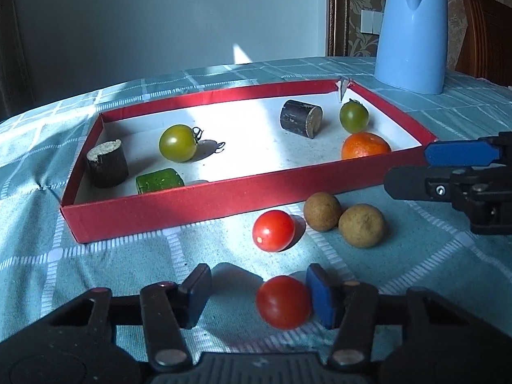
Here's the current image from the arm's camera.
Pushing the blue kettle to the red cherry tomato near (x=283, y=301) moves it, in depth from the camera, closer
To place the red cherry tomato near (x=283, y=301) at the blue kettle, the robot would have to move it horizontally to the right in the image.
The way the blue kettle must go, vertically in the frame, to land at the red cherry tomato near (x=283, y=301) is down.
